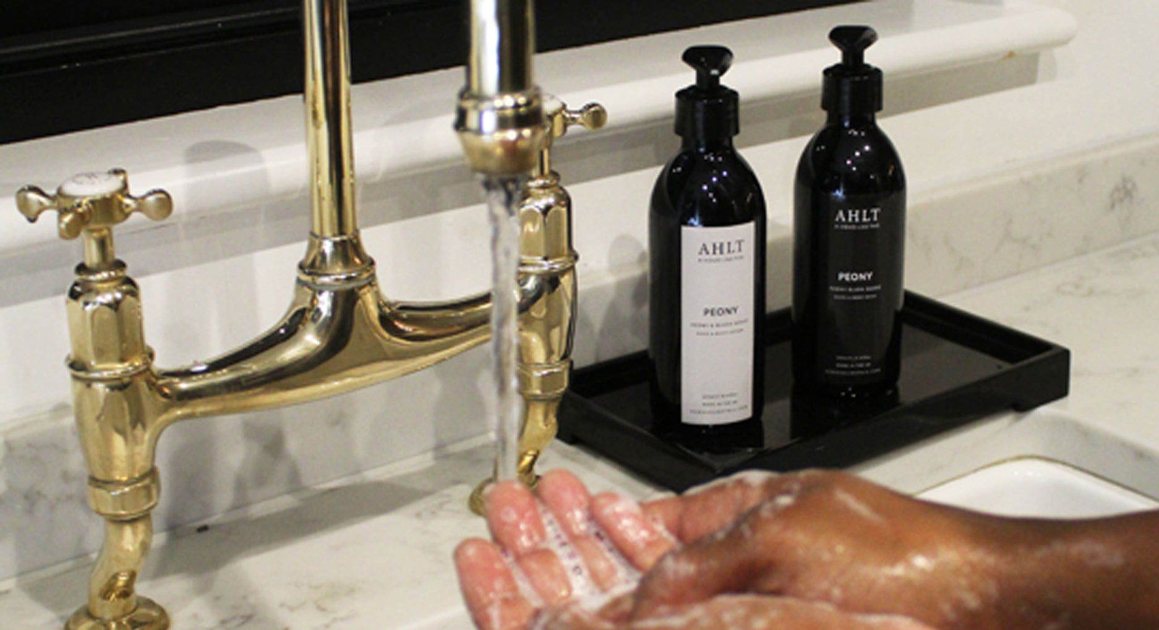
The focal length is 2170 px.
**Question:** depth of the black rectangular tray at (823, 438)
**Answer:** around 1.108 meters

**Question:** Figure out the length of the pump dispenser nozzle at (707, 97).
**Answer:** around 0.046 meters

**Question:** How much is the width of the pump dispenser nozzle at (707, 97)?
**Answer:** around 0.030 meters

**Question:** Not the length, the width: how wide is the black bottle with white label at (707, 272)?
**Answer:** around 0.056 meters

